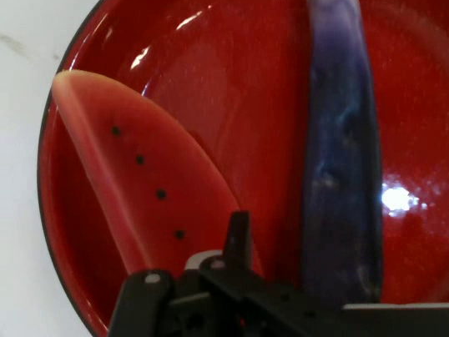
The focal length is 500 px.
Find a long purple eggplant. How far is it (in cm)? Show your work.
Position in the image: (342, 211)
Edge pixels: (309, 122), (376, 122)
Size in the image = 376 - 309 = 67 px
Physical size ≈ 3.1 cm
Depth = focal length × physical size / size in the image = 500 × 3.1 / 67 = 23.1 cm
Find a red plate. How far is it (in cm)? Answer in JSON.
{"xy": [201, 28], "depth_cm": 27.8}
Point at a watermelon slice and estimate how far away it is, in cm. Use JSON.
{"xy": [168, 203], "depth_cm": 20.8}
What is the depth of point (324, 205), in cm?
22.4
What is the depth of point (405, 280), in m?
0.24
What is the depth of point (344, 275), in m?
0.21
